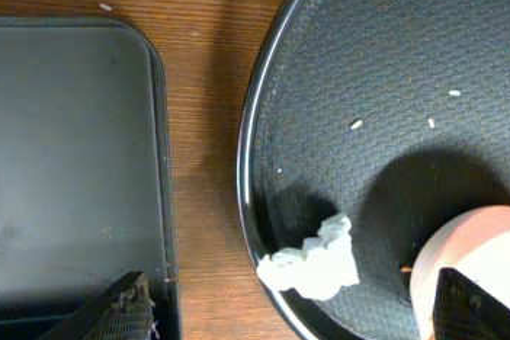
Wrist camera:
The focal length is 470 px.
Is the white tissue wad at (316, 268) situated farther than 40 cm from the tips of the gripper's fingers, straight-line?
=> no
Say right or left: which way should the black tray at (400, 31) move to be centred horizontally in this photo?
=> left
If the gripper moves 10 cm forward, will its fingertips undershoot the black tray at (400, 31)?
=> yes
In the displayed image, does the white tissue wad lie down or up relative to the black tray at (400, 31)?
=> down
